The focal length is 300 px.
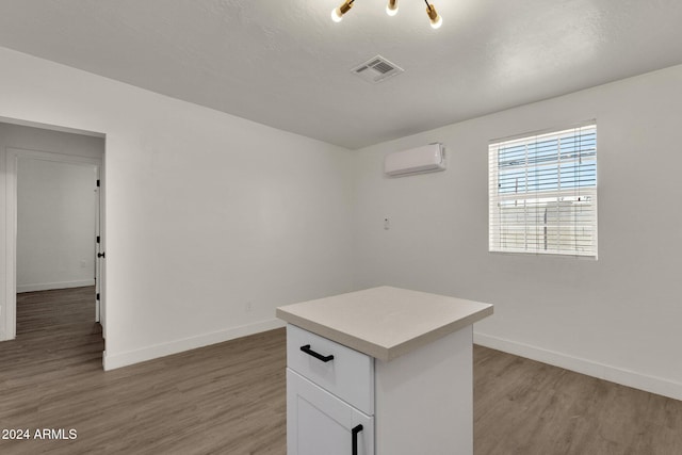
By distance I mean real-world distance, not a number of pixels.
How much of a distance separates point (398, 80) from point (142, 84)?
2299mm

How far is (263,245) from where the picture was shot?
3758 millimetres

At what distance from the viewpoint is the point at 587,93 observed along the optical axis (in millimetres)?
2701

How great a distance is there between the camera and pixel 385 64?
2.35 meters

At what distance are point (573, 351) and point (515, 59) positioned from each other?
8.34 feet

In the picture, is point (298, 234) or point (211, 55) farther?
point (298, 234)

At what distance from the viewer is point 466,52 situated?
220 centimetres

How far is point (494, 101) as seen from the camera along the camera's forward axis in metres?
3.00

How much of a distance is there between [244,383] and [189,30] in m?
2.61

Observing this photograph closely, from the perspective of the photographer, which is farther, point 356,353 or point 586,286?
point 586,286

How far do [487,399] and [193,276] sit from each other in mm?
2888

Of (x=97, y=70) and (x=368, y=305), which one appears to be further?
(x=97, y=70)

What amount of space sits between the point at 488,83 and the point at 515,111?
0.72m

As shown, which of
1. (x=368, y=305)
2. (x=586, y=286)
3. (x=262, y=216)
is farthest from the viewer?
(x=262, y=216)

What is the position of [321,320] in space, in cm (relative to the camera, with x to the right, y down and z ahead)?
(-7, 34, 112)

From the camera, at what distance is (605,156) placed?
2.61m

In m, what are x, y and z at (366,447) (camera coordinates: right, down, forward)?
(0.08, 0.67, 0.93)

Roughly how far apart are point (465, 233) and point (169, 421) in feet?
10.4

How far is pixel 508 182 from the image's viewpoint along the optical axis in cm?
322

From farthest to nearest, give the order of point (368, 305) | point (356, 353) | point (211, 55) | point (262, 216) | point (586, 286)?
point (262, 216) → point (586, 286) → point (211, 55) → point (368, 305) → point (356, 353)

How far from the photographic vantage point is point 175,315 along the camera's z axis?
304 cm

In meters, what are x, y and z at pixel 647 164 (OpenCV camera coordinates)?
(2.44, -0.50, 2.42)

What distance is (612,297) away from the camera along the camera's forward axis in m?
2.56
